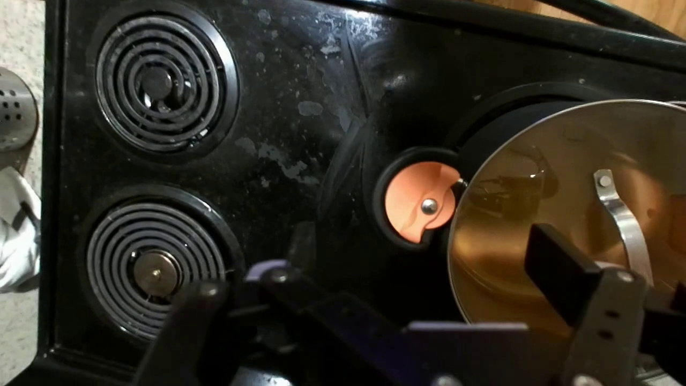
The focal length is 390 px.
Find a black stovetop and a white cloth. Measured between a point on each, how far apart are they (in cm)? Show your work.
Black stovetop: at (360, 79), depth ~ 42.4 cm
White cloth: at (20, 251), depth ~ 55.0 cm
Offset in the image plane ~ 51.3 cm
Depth offset = 55.0 - 42.4 = 12.6 cm
Distance = sqrt(offset in the image plane**2 + depth offset**2) = sqrt(51.3**2 + 12.6**2) = 52.8 cm
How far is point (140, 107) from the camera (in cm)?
44.7
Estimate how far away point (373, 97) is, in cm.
42.6
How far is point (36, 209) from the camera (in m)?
0.549
